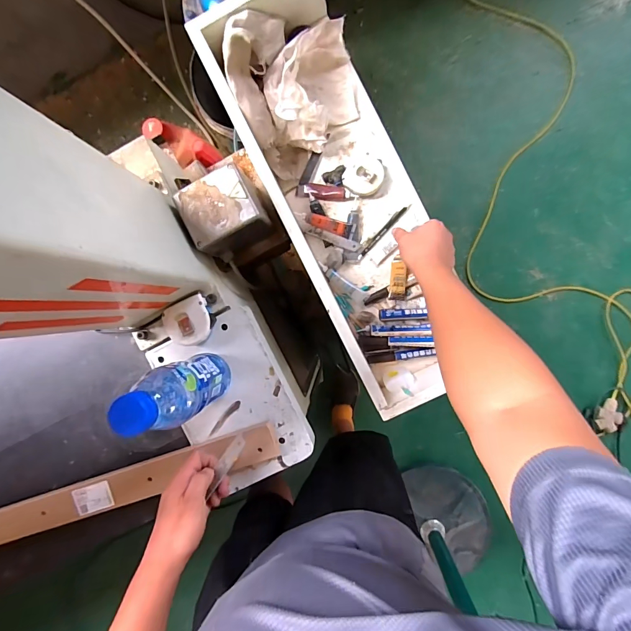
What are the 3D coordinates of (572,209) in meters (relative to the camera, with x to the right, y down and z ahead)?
(0.915, -0.377, 1.293)

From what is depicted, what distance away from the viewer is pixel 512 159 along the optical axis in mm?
1273

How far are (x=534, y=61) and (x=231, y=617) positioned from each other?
178.0cm

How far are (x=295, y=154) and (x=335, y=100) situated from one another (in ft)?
0.393

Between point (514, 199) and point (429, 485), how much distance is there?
42.17 inches

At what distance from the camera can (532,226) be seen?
127.8cm

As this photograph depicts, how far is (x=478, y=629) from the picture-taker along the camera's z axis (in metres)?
0.235

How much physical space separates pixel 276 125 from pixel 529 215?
3.545ft

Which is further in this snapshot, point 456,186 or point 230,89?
point 456,186

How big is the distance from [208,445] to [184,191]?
1.147ft

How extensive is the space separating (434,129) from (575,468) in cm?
128.2

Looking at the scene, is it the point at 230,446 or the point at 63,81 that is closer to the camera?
the point at 230,446

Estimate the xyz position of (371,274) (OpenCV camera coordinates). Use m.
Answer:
(0.101, -0.074, 0.651)

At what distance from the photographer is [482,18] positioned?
1301 mm

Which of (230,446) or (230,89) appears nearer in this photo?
(230,446)

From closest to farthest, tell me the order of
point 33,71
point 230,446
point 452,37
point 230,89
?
point 230,446 < point 230,89 < point 33,71 < point 452,37

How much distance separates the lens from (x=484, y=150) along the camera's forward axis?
125.3 centimetres

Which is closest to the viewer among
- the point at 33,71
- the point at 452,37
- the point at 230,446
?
the point at 230,446

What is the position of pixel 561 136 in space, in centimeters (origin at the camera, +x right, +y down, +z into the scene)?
(89.5, -65.1, 131.9)

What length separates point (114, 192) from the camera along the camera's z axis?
39.2 cm

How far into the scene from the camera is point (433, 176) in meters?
1.155

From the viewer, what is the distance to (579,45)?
4.238 ft

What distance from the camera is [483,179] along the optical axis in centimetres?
126.8
